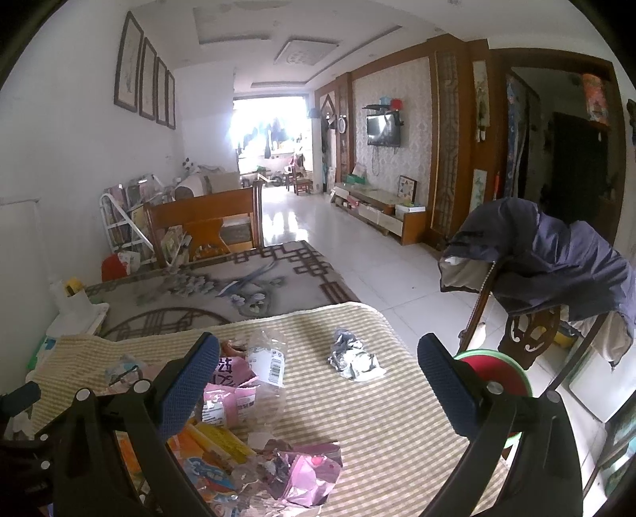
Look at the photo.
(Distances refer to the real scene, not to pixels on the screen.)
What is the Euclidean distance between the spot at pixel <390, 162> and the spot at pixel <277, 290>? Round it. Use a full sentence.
Going straight from the spot at pixel <390, 162> to the spot at pixel <277, 290> covers 3.0 m.
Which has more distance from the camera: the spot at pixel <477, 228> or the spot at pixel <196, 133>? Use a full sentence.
When the spot at pixel <196, 133> and the spot at pixel <477, 228> are compared by camera distance, the farther is the spot at pixel <196, 133>.
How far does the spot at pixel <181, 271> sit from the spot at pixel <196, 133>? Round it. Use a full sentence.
The estimated distance from the spot at pixel <181, 271> to the spot at pixel <196, 133> is 3.1 m.
